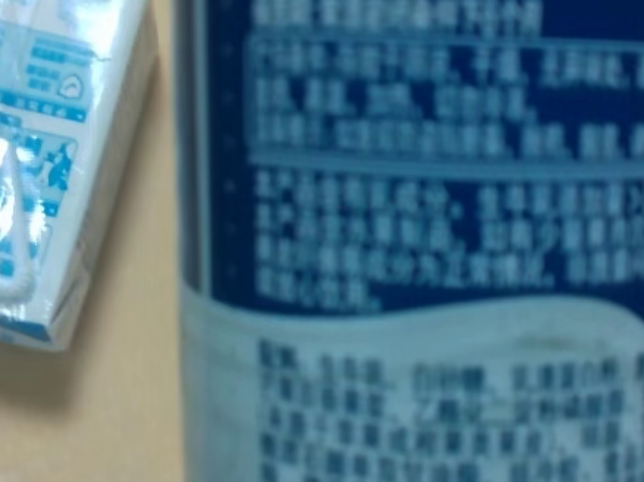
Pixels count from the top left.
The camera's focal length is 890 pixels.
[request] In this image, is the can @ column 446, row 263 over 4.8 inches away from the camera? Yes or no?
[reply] No.
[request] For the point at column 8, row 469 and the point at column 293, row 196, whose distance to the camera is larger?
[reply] My answer is the point at column 8, row 469.
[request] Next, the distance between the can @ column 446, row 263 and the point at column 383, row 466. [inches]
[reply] Best guess: 0.7 inches.
